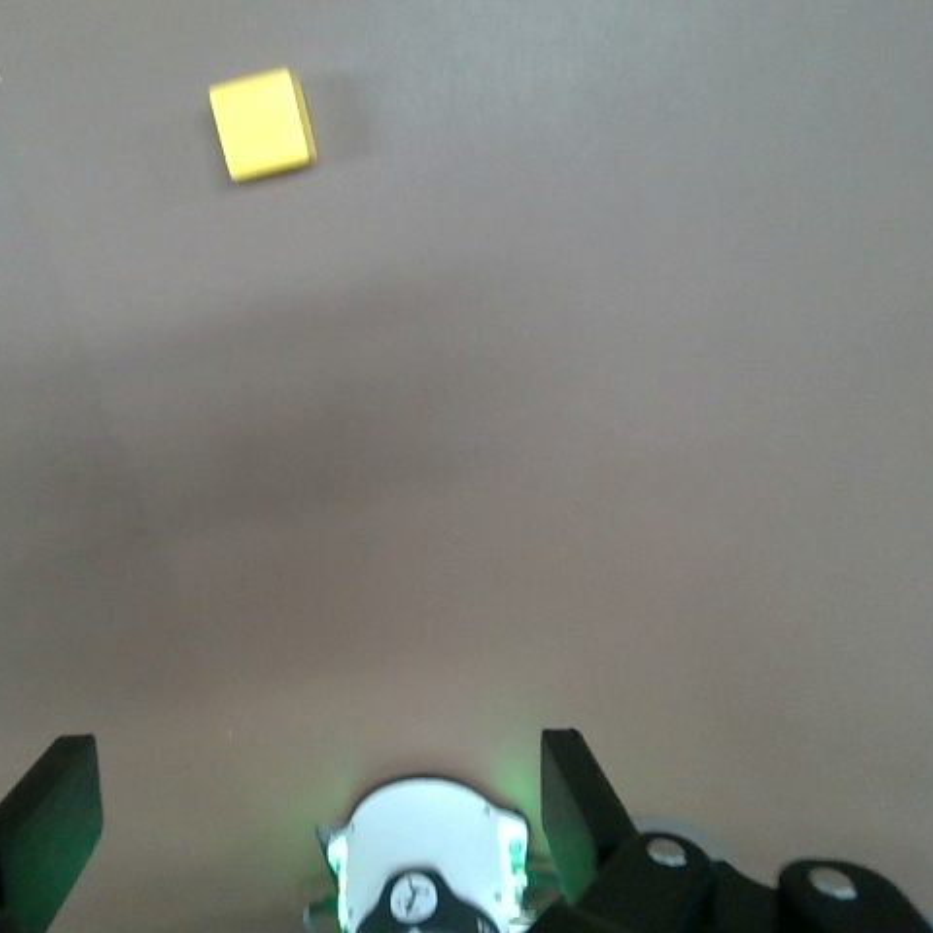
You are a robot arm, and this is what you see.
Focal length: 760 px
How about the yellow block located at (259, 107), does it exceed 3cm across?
Yes
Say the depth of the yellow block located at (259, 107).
About 44.3cm
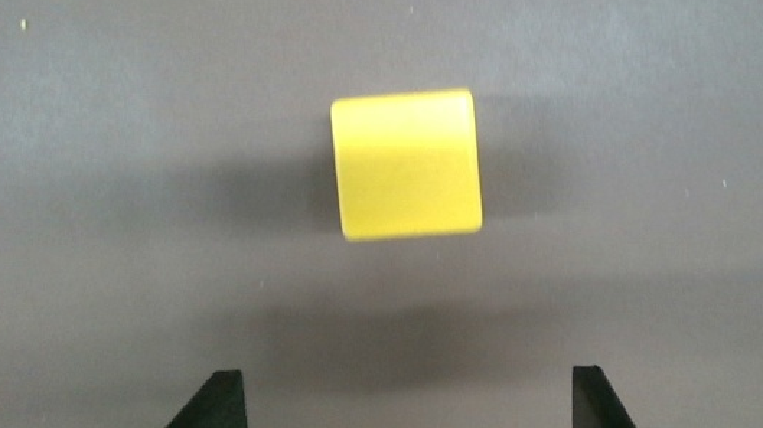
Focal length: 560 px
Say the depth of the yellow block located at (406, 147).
About 19.5cm
